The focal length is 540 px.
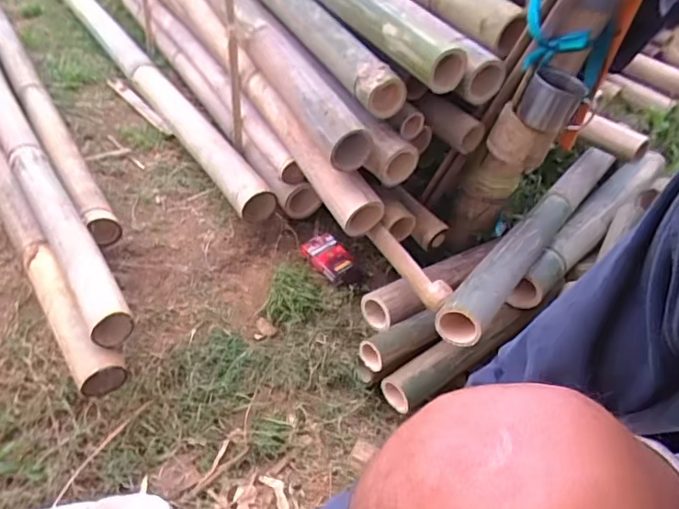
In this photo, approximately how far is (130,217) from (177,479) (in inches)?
19.34

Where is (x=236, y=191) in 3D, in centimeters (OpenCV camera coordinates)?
(-17.5, -10.7, 90.8)

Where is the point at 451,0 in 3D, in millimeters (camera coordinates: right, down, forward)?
(180, -408, 866)

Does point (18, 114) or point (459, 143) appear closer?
point (459, 143)

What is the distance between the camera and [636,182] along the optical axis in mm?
1216

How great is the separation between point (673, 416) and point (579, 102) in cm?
54.5

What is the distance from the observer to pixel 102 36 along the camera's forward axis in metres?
1.44

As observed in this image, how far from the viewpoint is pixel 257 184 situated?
93.0cm

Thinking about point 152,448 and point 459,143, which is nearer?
point 152,448

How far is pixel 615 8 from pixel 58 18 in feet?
5.18

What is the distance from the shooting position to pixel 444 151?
3.295 ft

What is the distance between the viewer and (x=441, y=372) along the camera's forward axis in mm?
808

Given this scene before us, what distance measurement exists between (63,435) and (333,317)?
0.44m

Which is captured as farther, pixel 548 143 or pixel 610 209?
pixel 610 209

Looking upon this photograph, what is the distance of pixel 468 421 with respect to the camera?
0.699 feet

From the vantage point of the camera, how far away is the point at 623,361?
1.117 feet

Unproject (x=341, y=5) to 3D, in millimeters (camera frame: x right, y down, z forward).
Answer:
(3, -405, 874)

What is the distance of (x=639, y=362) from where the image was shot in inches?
13.03

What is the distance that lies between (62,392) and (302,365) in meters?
0.34

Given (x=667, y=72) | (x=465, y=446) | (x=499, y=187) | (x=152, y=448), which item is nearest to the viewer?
(x=465, y=446)

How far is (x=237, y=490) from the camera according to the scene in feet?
2.36

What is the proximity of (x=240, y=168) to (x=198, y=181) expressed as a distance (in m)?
0.18

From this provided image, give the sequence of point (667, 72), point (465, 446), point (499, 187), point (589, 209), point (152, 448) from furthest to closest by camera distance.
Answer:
point (667, 72) > point (589, 209) > point (499, 187) > point (152, 448) > point (465, 446)
